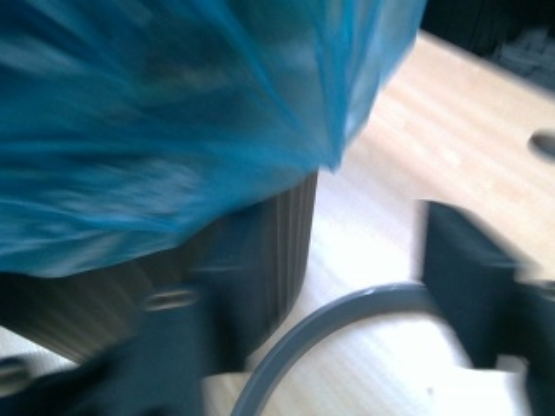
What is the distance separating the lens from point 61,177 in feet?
0.238

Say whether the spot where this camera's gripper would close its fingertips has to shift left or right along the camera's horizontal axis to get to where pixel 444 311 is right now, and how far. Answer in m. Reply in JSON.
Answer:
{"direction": "right", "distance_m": 0.020}

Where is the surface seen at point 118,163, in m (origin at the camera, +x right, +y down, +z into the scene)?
(-0.030, -0.008, 0.075)

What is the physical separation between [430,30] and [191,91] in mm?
1796

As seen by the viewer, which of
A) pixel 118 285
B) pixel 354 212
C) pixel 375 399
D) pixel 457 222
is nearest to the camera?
pixel 457 222

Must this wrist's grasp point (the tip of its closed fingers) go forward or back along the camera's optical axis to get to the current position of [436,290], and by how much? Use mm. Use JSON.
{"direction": "back", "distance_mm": 23}

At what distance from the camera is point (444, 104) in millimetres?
426

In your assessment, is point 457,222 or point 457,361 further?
point 457,361

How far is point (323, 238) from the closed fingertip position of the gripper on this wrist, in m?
0.206

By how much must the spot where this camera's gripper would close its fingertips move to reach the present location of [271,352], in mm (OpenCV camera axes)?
(-23, 82, 126)

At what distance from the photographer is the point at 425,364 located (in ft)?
0.802

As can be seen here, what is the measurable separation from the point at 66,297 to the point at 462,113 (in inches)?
16.42

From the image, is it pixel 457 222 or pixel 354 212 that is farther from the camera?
pixel 354 212

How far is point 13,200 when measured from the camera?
0.072 meters

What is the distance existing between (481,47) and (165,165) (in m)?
1.922

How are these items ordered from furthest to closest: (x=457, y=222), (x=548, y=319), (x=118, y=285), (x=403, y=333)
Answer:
(x=403, y=333)
(x=118, y=285)
(x=457, y=222)
(x=548, y=319)

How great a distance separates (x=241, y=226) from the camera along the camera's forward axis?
0.084m

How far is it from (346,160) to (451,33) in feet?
4.946

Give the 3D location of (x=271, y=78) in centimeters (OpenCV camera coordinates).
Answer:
(-0.1, -2.4, 7.0)

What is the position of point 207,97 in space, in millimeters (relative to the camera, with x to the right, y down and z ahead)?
(-13, -20, 70)

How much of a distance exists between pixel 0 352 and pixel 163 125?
280 millimetres

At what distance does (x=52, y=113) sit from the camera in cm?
6.5

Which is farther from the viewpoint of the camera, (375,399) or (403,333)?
(403,333)

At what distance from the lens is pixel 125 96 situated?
6.6cm

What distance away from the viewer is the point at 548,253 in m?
0.293

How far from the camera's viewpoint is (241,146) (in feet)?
0.257

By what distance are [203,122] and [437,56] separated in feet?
1.704
